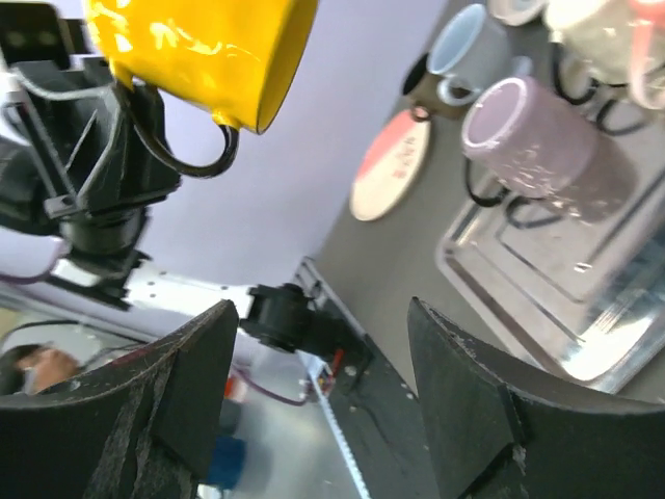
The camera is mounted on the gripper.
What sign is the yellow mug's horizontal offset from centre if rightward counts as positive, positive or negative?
Negative
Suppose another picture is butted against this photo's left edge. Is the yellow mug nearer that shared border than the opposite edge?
Yes
